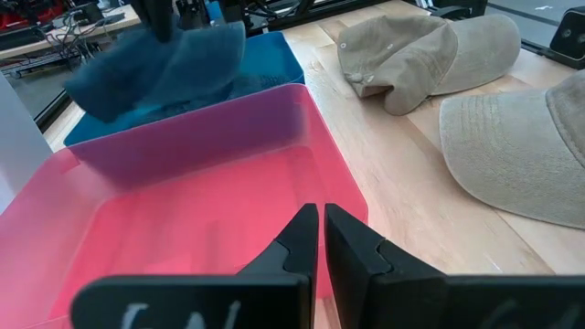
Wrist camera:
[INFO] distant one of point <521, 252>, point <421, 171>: Point <421, 171>
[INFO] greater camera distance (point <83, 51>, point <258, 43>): Point <83, 51>
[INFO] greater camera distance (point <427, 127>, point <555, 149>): Point <427, 127>
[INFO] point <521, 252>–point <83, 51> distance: 95.0 inches
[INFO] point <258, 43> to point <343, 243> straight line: 16.2 inches
